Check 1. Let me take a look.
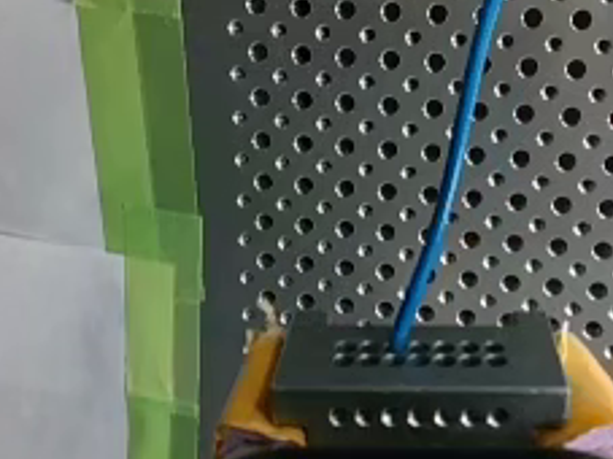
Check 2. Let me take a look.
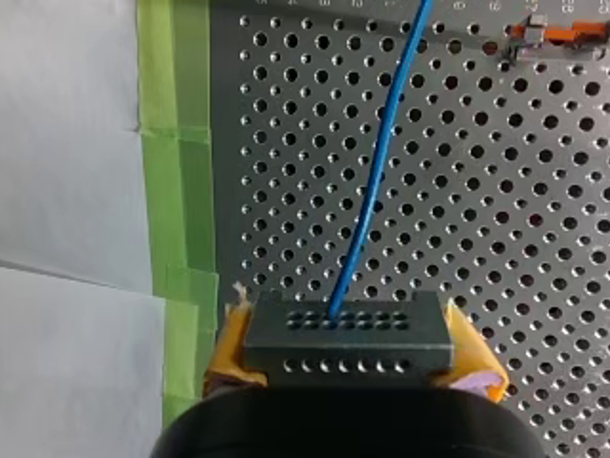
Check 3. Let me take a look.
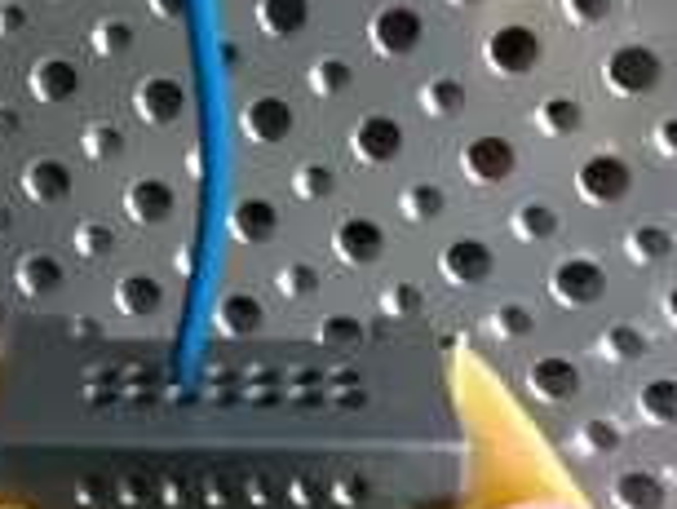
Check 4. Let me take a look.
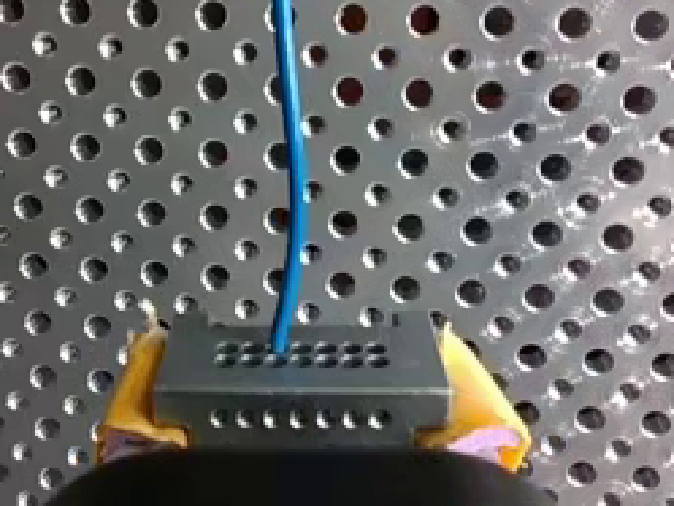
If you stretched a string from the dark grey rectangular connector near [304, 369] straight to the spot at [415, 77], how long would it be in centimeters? 14.0 centimetres
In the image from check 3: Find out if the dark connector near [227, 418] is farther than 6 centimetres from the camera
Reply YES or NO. YES
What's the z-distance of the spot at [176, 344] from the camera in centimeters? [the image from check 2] 44.2 centimetres
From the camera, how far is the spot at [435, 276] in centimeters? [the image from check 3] 25.0 centimetres
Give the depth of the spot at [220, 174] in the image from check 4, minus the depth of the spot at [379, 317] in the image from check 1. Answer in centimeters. -15.0 centimetres
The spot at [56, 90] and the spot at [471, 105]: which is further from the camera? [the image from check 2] the spot at [56, 90]
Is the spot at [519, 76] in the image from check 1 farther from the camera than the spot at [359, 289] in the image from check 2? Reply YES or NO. NO
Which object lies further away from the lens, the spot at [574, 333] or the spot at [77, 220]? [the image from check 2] the spot at [77, 220]
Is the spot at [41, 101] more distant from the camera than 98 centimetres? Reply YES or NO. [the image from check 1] NO
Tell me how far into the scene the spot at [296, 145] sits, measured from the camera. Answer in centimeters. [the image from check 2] 37.8 centimetres
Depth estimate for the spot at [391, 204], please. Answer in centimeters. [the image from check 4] 24.7 centimetres
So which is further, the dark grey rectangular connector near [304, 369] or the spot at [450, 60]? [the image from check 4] the spot at [450, 60]
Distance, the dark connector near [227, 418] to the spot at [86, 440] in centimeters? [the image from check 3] 1.2 centimetres
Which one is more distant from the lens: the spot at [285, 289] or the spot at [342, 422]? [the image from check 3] the spot at [285, 289]
